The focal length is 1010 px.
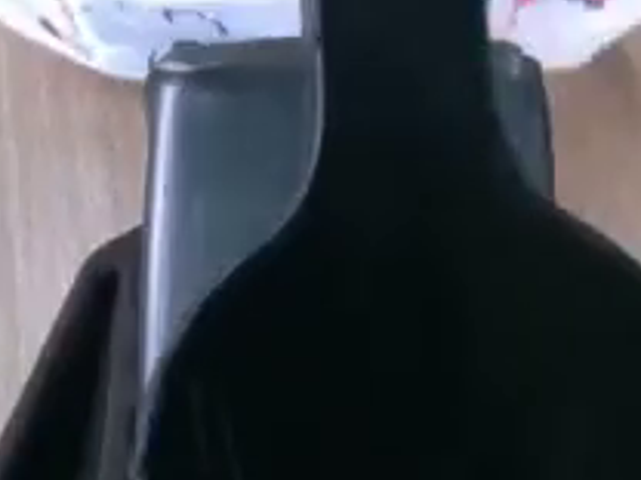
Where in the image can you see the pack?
(198, 167)

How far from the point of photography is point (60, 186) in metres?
0.367

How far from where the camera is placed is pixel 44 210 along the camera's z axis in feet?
1.175

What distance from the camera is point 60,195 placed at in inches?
14.35

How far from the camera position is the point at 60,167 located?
0.371 meters
